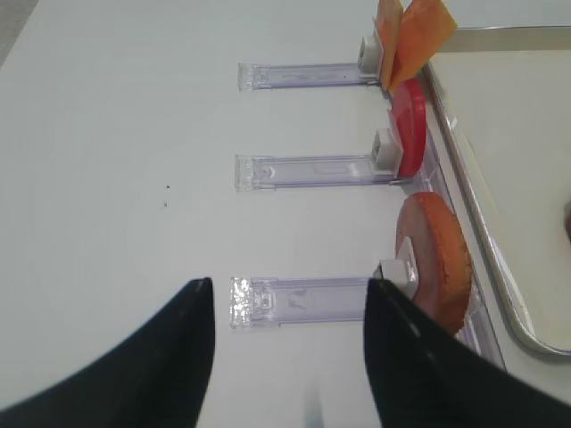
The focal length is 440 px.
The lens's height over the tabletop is 12 in.
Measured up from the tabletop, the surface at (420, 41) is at 2 in.
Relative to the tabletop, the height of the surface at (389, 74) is 1 in.
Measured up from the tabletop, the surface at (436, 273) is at 3 in.
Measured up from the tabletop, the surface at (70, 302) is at 0 in.
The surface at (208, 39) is 0 in above the tabletop.
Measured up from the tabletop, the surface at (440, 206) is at 4 in.
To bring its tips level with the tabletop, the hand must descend 8 in.
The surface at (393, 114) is 2 in above the tabletop.
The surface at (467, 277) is 4 in above the tabletop.
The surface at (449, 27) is 3 in above the tabletop.
